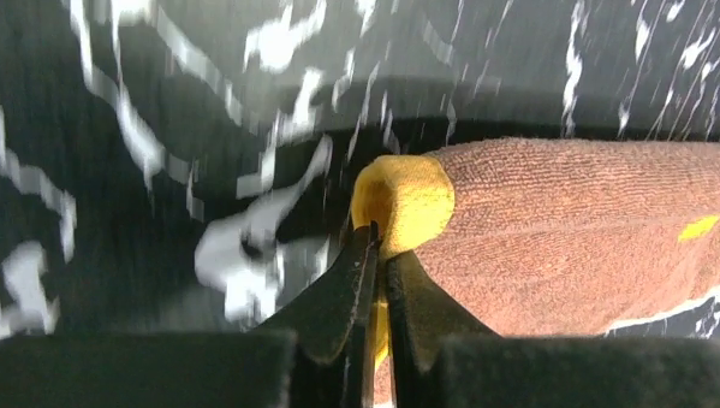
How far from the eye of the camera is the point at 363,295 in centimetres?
9.8

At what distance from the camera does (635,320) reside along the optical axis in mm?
261

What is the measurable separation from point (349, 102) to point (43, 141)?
0.237 ft

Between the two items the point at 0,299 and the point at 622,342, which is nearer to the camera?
the point at 622,342

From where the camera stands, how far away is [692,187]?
18.7 centimetres

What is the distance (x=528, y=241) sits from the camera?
0.176 m

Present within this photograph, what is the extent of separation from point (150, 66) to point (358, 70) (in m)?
0.052

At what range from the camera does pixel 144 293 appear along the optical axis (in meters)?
0.138

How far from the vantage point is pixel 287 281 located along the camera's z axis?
15.9 centimetres

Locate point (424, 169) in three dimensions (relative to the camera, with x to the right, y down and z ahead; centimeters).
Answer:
(1.6, -0.9, 12.8)

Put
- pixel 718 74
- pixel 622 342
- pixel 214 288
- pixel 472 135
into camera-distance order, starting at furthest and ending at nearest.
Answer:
pixel 718 74
pixel 472 135
pixel 214 288
pixel 622 342

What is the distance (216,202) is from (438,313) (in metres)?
0.073

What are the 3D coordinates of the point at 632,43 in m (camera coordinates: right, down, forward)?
(0.106, -0.062, 0.192)

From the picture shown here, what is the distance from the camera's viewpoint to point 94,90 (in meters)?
0.111

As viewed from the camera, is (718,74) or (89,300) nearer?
(89,300)

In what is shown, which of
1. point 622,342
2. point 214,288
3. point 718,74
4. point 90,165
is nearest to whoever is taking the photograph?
point 622,342

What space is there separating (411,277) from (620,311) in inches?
7.24

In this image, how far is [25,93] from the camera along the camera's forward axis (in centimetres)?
10.6

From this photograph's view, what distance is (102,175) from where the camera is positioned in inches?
4.72

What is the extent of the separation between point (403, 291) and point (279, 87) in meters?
0.063

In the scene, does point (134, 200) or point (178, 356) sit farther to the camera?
point (134, 200)

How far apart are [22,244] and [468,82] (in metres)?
0.125

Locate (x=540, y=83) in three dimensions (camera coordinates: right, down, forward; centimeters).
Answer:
(6.3, -4.2, 17.6)
